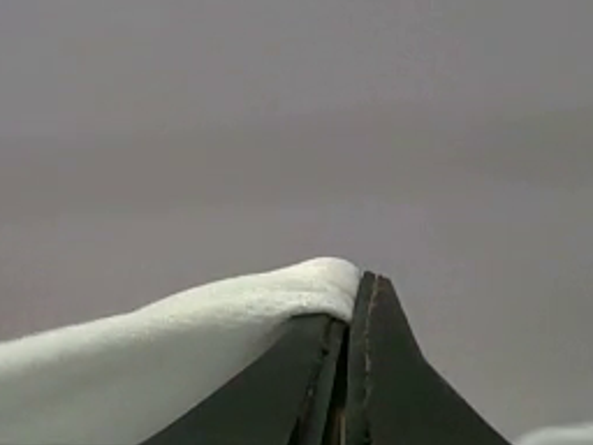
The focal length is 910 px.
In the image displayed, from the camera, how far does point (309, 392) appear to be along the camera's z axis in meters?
0.10

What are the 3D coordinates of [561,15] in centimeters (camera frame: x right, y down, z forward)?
(19.2, -15.0, 63.6)

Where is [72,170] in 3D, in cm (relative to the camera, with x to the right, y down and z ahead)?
(-17.9, -4.3, 75.7)

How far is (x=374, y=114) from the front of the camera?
69.3 centimetres

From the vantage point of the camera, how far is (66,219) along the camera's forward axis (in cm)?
77.7

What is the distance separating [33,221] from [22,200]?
20 millimetres

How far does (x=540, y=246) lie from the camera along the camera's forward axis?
715 millimetres

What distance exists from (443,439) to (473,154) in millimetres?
628

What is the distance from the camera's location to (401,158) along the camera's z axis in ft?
2.31

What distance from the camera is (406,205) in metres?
0.72

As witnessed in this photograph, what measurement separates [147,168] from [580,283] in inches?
14.30

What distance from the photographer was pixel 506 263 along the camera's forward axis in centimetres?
72.7

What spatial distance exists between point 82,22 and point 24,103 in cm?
8.6

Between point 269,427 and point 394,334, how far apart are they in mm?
33

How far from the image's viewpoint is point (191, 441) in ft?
0.27

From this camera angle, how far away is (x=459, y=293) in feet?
2.44

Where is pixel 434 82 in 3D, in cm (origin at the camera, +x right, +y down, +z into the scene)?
(10.4, -10.5, 67.4)

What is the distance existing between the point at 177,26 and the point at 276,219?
171 millimetres
